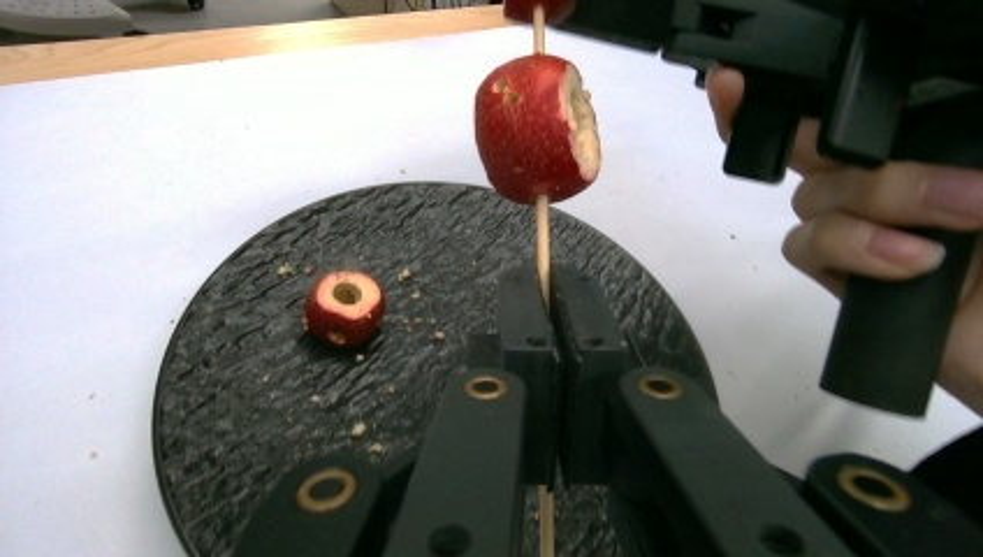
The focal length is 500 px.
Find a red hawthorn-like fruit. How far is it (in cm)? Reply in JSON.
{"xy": [536, 140], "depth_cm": 8.9}
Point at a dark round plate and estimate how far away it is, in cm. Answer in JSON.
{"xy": [265, 398], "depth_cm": 17.7}
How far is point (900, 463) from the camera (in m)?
0.22
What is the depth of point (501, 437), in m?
0.06
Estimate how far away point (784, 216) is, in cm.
34.3
